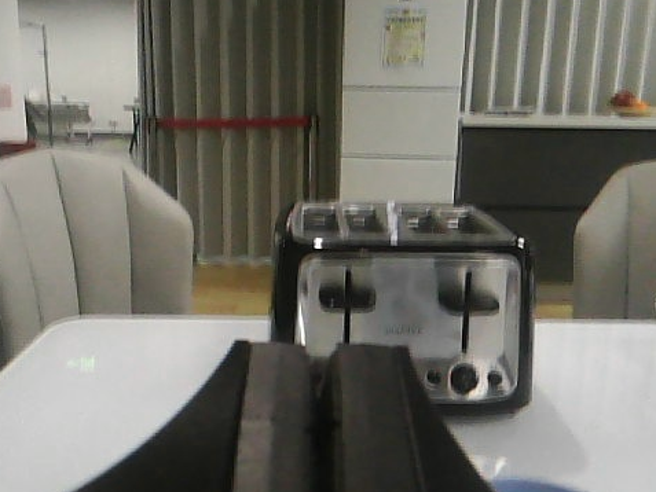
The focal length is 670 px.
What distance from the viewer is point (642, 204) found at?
1695 millimetres

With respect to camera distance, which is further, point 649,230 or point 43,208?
point 649,230

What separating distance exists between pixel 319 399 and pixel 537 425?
1.994 ft

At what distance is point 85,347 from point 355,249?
39.8 cm

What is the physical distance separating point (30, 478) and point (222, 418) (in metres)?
0.544

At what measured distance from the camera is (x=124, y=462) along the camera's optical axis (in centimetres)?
7.8

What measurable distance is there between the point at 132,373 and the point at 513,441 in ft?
1.364

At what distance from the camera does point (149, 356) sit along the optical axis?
809 millimetres

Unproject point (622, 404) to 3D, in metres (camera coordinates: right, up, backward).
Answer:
(0.306, -0.165, -0.711)

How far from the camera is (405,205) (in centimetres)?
83.2

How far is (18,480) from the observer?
552mm

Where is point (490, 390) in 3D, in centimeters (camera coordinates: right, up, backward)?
(15.6, -14.0, -65.4)

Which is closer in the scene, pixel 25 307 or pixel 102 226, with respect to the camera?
pixel 25 307

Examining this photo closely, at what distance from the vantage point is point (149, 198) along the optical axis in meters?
1.598

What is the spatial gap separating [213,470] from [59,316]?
1.498 meters

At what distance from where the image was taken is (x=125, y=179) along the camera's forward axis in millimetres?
1603

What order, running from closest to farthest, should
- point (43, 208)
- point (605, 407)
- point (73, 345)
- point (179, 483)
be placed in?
point (179, 483), point (605, 407), point (73, 345), point (43, 208)

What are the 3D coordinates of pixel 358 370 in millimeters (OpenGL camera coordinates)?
(5, -20, -106)

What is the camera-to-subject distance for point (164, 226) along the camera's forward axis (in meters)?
1.589

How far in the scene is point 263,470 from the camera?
82 millimetres

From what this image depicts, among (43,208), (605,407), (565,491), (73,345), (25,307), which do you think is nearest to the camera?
(565,491)

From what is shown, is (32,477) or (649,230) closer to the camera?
(32,477)

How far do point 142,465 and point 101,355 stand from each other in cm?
78.2
